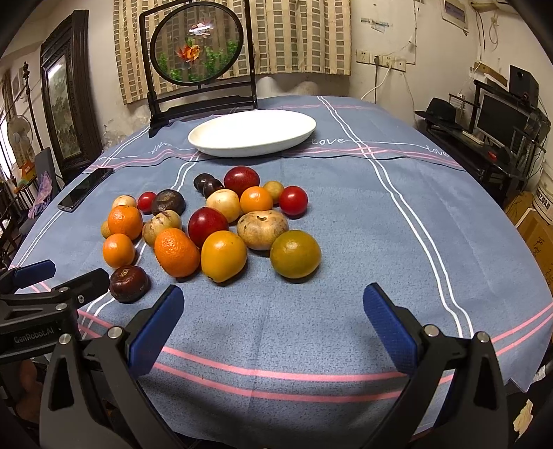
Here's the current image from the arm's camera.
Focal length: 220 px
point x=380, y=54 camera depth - 88.1 cm
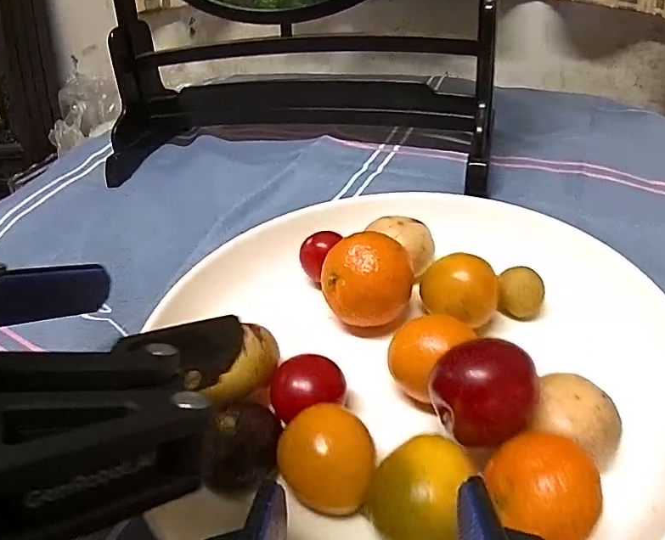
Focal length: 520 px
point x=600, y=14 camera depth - 82.2 cm
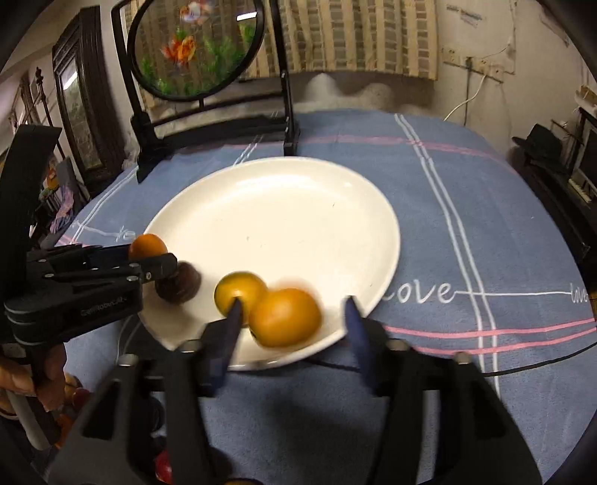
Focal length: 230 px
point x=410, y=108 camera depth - 79.1 cm
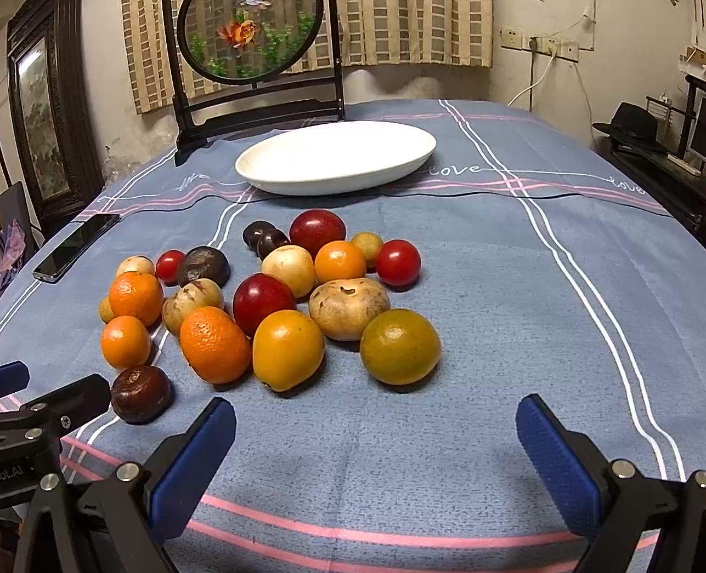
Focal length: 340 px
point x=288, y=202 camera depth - 35.8 cm
